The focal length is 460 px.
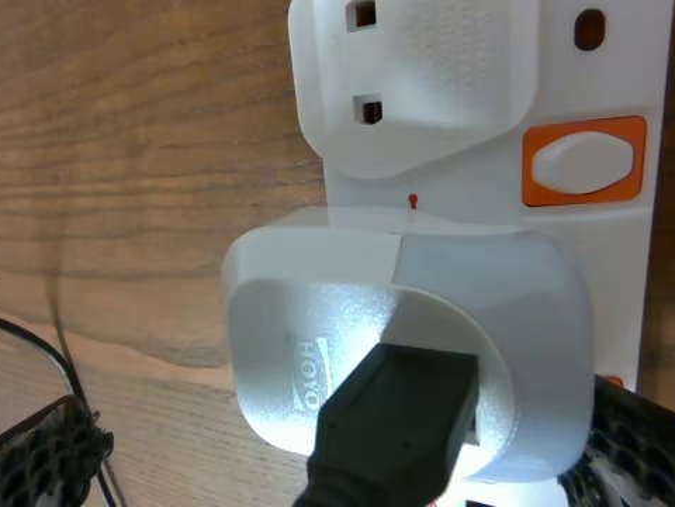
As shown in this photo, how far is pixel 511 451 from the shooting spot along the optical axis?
75mm

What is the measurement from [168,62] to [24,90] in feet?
0.252

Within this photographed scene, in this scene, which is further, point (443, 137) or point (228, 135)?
point (228, 135)

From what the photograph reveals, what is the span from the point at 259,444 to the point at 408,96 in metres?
0.149

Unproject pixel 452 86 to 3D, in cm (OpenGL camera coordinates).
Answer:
(2.2, 3.2, -8.9)

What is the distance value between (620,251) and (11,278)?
251 millimetres

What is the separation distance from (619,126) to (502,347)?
0.160 ft

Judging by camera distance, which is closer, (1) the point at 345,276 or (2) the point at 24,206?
(1) the point at 345,276

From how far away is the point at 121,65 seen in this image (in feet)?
0.509

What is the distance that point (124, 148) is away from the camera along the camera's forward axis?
0.543 feet

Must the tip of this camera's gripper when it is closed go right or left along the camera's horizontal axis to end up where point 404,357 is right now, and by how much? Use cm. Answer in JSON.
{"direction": "right", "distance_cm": 1.8}

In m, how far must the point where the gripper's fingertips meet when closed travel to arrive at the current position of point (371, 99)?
0.068

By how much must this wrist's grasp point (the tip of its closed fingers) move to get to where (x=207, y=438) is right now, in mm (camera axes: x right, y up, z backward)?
(-49, -46, -101)

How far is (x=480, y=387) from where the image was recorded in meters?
0.072

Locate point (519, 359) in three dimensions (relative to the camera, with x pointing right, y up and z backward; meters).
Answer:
(0.027, -0.016, -0.071)

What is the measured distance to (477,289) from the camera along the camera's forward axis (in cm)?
7.2

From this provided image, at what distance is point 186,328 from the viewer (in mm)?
181

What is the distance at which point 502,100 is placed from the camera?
0.286 feet

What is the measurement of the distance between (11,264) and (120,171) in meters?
0.096

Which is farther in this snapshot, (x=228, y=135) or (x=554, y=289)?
(x=228, y=135)

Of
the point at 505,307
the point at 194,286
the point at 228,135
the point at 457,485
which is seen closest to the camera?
the point at 505,307

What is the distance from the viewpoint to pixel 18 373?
239 millimetres

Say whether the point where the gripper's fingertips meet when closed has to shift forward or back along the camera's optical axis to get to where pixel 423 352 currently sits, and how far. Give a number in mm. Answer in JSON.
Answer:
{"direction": "back", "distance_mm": 22}

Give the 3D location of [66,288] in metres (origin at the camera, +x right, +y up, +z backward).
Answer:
(-0.126, -0.016, -0.202)

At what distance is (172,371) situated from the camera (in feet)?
0.627

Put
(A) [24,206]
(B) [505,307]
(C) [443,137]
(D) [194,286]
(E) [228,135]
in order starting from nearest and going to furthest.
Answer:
(B) [505,307] → (C) [443,137] → (E) [228,135] → (D) [194,286] → (A) [24,206]
